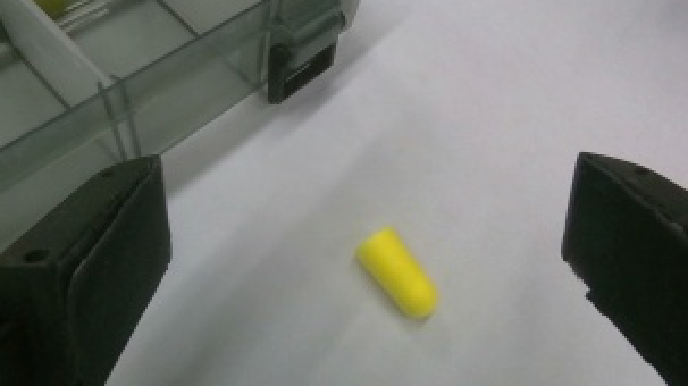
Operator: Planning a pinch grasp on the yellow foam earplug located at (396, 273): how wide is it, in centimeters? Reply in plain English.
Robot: The real width of the yellow foam earplug located at (396, 273) is roughly 1.2 cm.
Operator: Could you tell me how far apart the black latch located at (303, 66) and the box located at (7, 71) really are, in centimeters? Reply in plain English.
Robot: Measured point to point, the black latch located at (303, 66) and the box located at (7, 71) are 9.0 cm apart.
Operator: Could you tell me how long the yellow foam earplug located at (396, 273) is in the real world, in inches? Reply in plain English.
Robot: A ruler laid along the yellow foam earplug located at (396, 273) would read about 1.0 in.
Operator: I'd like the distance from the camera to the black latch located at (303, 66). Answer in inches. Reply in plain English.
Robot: The black latch located at (303, 66) has a depth from the camera of 6.0 in.
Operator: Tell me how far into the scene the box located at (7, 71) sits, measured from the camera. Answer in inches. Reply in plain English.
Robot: From where the picture was taken, the box located at (7, 71) is about 5.9 in away.
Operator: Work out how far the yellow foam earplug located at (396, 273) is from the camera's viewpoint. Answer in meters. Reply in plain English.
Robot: The camera is separated from the yellow foam earplug located at (396, 273) by 0.129 m.
